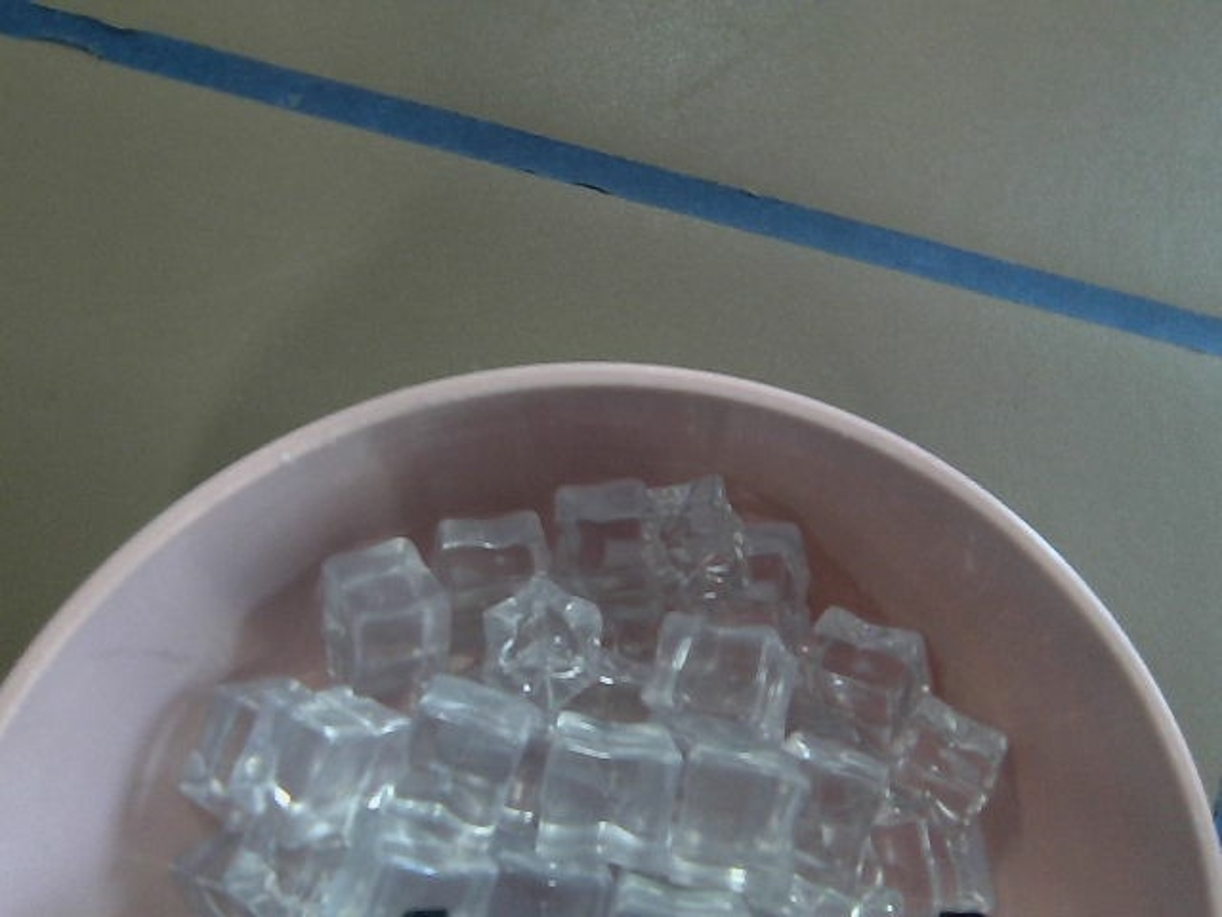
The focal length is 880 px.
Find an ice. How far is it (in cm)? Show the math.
Location: (384, 600)
Opposite edges: (386, 541), (386, 698)
Size in the image = 698 - 541 = 157 px
Real size ≈ 3.2 cm
Depth = focal length · real size / size in the image = 880 · 3.2 / 157 = 17.9 cm
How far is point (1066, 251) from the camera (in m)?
0.24
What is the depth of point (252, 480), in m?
0.12
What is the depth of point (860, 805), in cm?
18.1
